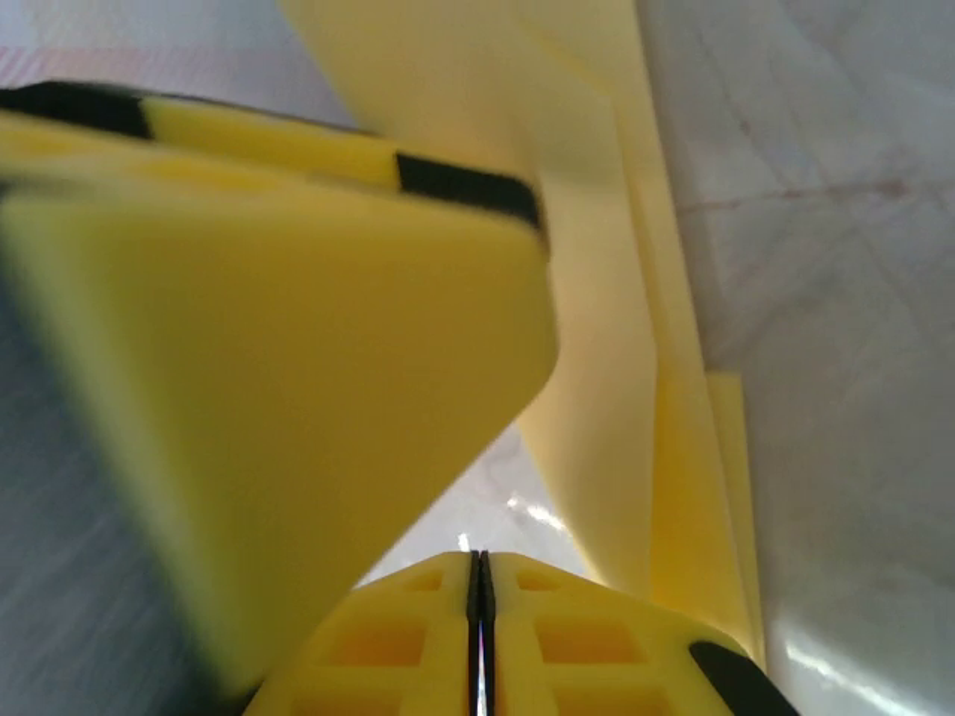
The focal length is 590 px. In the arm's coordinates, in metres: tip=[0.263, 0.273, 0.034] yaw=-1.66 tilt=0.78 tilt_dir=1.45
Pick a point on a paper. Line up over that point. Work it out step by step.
Paper: pixel (627, 299)
Where the gripper would land: (566, 513)
Offset right in the image: about 0.007 m
Offset up in the image: about 0.043 m
Image right, in the arm's axes = (cos(yaw), sin(yaw)) = (cos(-1.66), sin(-1.66)) = (-0.089, -0.996)
Image up, in the arm's axes = (-sin(yaw), cos(yaw)) = (0.996, -0.089)
Move = offset right * image right + offset up * image up = 0.007 * (-0.089, -0.996) + 0.043 * (0.996, -0.089) = (0.042, -0.011) m
Target = tip + move = (0.263, 0.273) + (0.042, -0.011) = (0.305, 0.262) m
Distance to move = sqrt(0.042^2 + (-0.011)^2) = 0.043 m
Already lined up (within 0.02 m)? 0.043 >= 0.02, so no
